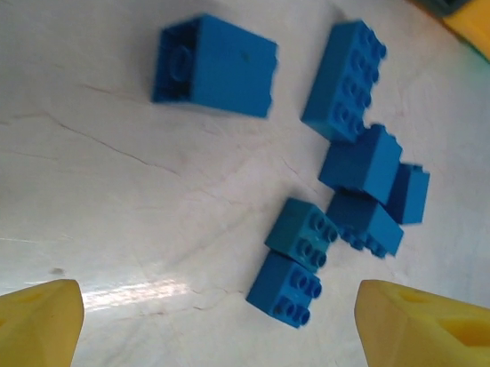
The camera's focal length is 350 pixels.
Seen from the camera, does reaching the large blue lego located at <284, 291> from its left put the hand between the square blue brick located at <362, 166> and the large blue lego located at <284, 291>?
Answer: no
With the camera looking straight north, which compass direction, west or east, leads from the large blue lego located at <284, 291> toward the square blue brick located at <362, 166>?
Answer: east
